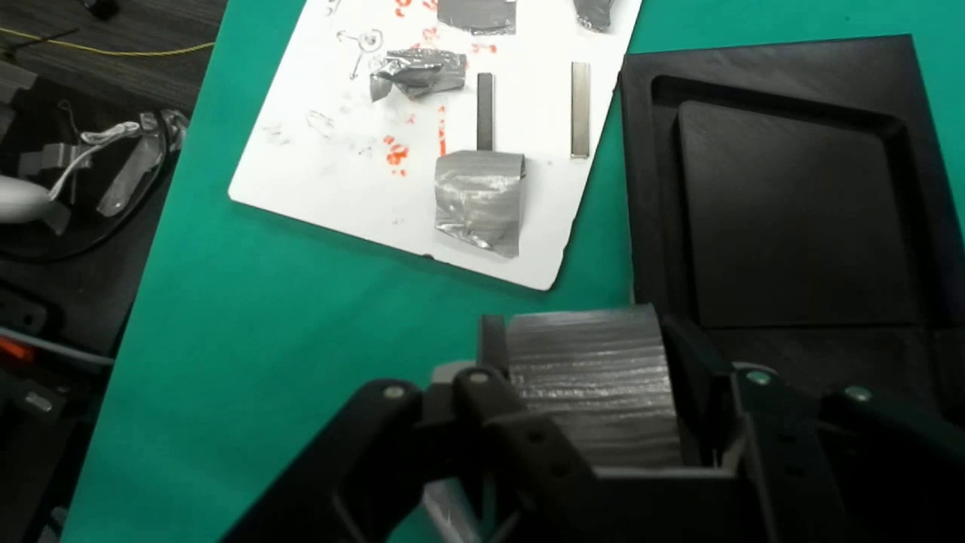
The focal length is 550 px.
Prompt: Would swinging the camera left bring the black tray at (799, 251) closer to the middle of the image?
Response: No

Prompt: If you stood behind the camera looking the way it points, which hand would be on the side of the black tray at (799, 251): right or left?
Response: Right

